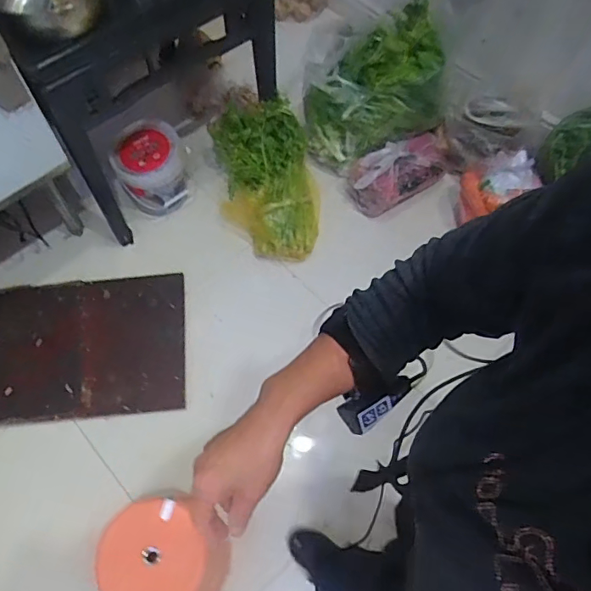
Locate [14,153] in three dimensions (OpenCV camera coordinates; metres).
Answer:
(-0.731, -0.369, 1.293)

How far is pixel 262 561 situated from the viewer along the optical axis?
128.6cm

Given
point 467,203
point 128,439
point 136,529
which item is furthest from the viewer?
point 467,203

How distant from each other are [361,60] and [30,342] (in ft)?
4.606

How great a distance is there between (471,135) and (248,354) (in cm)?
103.9

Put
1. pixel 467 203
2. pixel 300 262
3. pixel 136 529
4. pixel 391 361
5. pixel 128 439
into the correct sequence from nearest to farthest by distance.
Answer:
1. pixel 391 361
2. pixel 136 529
3. pixel 128 439
4. pixel 467 203
5. pixel 300 262

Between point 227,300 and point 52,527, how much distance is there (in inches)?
37.33

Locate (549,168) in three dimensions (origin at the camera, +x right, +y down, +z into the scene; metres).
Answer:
(0.738, -0.368, 1.522)

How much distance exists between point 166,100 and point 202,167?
40.6 cm

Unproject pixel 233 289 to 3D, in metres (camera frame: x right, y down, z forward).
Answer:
(-0.213, -0.018, 1.699)

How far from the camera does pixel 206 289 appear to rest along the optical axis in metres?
1.703

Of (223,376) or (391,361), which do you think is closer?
(391,361)

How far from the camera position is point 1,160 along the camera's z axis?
1.266 meters

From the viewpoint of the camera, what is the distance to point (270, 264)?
1744 millimetres

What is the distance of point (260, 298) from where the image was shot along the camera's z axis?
5.577 feet

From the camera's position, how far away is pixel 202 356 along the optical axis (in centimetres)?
157.3

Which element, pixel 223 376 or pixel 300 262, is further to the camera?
pixel 300 262

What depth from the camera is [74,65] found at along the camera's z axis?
1.235 metres

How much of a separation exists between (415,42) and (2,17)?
120.0cm

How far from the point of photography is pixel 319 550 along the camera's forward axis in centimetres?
100.4

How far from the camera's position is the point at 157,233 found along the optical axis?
6.011 feet

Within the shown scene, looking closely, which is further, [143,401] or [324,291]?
[324,291]

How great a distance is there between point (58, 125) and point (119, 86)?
200 mm
